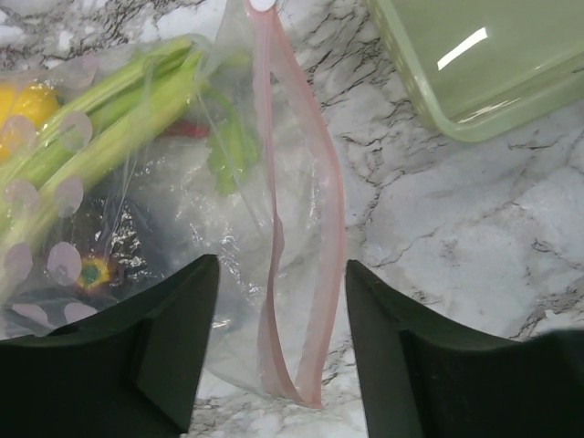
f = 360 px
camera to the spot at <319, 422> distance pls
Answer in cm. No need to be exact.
30
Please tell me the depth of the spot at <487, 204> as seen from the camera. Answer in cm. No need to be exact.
25
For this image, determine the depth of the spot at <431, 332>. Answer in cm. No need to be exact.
7
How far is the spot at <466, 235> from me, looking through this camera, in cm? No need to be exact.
25
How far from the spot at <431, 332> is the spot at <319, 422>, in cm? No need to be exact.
27
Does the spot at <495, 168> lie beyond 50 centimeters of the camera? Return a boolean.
false
